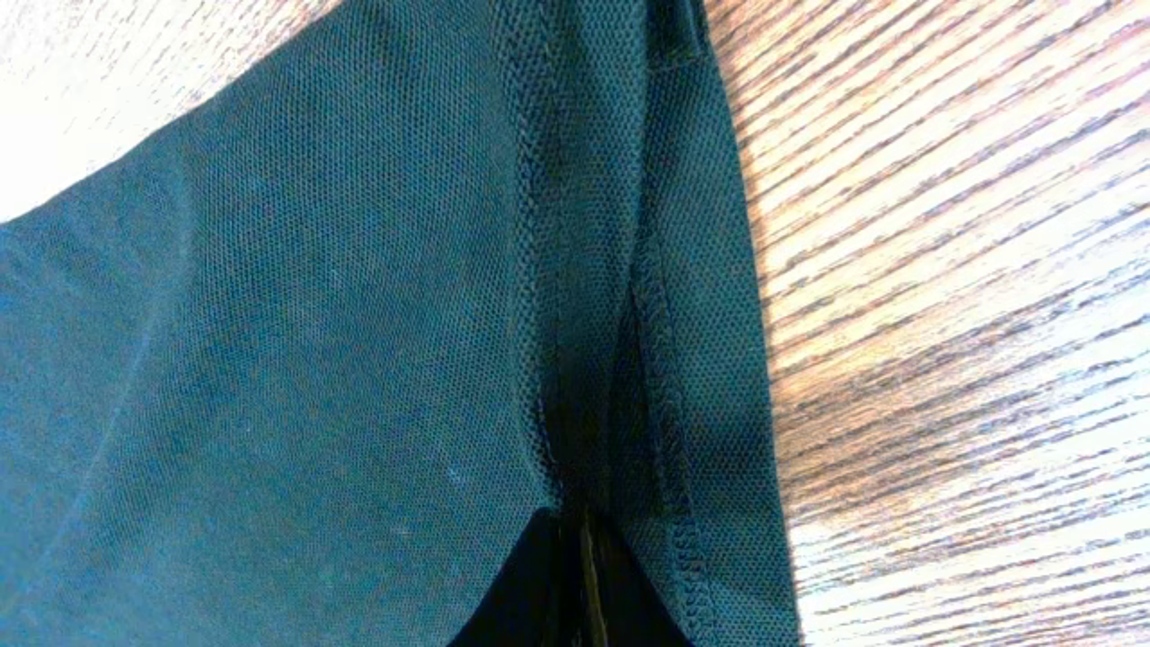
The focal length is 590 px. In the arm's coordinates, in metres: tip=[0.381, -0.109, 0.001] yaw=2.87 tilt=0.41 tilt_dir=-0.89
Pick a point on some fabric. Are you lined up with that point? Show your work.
Fabric: pixel (401, 275)
Spot straight below the gripper: (592, 500)
Error right in the image ≈ -0.040 m
Error up in the image ≈ 0.039 m
Image right, in the arm's axes = (cos(yaw), sin(yaw)) = (cos(2.87), sin(2.87)) = (-0.963, 0.268)
Image up, in the arm's axes = (-sin(yaw), cos(yaw)) = (-0.268, -0.963)
Move = error right × image right + error up × image up = -0.040 × (-0.963, 0.268) + 0.039 × (-0.268, -0.963) = (0.028, -0.048) m
Goal = tip + move = (0.381, -0.109) + (0.028, -0.048) = (0.409, -0.157) m
Length of the move = √(0.028² + (-0.048)²) = 0.056 m
Lined up (within 0.02 m)? 0.056 ≥ 0.02, so no
